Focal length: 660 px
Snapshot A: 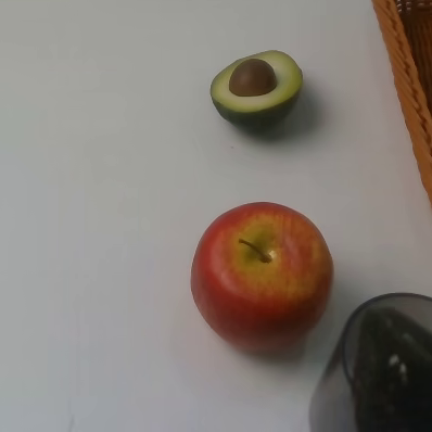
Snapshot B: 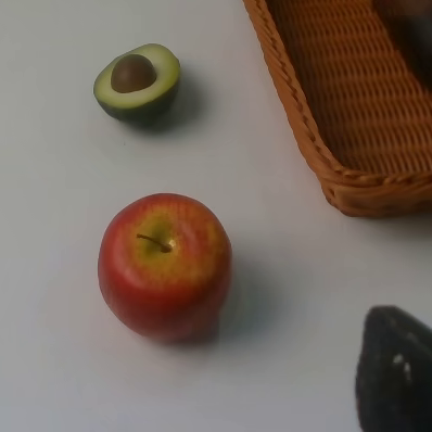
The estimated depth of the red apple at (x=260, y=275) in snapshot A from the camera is 34.7 cm.
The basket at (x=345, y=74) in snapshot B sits 52.0 cm from the camera.
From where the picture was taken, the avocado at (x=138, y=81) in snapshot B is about 47.8 cm away.
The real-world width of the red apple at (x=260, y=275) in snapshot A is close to 7.6 cm.
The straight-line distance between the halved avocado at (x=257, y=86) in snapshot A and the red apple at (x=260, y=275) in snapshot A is 17.2 cm.
